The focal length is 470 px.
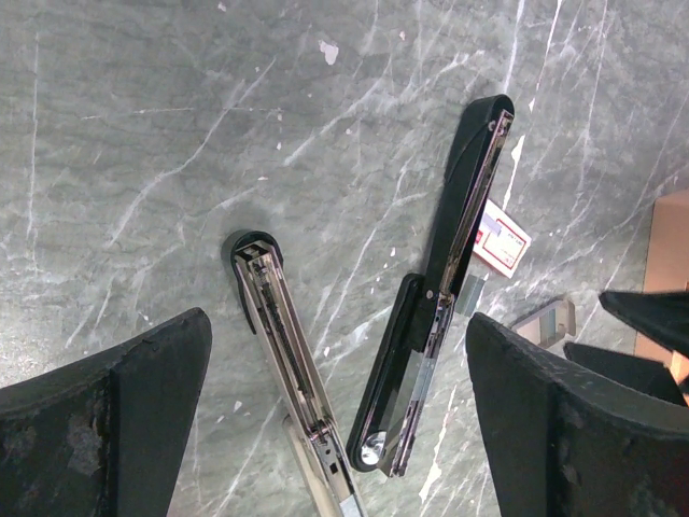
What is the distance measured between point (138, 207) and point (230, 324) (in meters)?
0.086

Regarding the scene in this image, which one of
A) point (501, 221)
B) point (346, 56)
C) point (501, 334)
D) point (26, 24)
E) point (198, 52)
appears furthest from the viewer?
point (501, 221)

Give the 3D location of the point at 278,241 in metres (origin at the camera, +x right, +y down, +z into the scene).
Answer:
(-0.040, -0.010, 0.282)

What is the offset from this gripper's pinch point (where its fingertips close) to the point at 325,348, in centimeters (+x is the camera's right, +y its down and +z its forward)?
(-1.0, 4.3, 17.0)

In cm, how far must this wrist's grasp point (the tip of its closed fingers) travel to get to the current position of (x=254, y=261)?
11.0

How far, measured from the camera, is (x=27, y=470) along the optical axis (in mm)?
68

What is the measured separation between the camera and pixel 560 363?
0.318 ft

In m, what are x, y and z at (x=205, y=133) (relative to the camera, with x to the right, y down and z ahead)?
(-0.073, -0.066, 0.247)

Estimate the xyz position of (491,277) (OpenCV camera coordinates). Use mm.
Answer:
(123, 16, 386)

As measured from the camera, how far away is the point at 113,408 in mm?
91

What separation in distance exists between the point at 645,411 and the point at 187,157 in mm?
231

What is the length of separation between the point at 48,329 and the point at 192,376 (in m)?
0.142

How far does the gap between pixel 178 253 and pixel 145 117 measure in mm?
71

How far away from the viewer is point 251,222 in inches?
10.67

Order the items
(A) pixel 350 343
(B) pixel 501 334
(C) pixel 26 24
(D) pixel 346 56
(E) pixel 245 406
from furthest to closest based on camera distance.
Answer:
(A) pixel 350 343, (E) pixel 245 406, (D) pixel 346 56, (C) pixel 26 24, (B) pixel 501 334

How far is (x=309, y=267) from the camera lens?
29.8 centimetres

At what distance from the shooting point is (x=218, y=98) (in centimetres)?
24.6

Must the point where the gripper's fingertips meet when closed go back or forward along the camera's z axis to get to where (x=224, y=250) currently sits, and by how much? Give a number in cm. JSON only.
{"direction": "forward", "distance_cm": 11.8}

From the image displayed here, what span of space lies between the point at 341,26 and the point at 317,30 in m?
0.017

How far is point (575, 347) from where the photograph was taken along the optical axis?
315 mm

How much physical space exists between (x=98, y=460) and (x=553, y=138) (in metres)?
0.395

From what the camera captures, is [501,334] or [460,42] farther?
[460,42]

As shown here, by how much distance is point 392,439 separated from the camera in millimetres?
335

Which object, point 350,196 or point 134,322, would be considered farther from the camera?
point 350,196

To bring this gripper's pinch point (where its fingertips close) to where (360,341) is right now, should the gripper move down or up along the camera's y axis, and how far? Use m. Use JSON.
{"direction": "down", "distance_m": 0.041}

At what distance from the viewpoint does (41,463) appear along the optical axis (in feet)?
0.231

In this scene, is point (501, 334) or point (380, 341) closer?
point (501, 334)
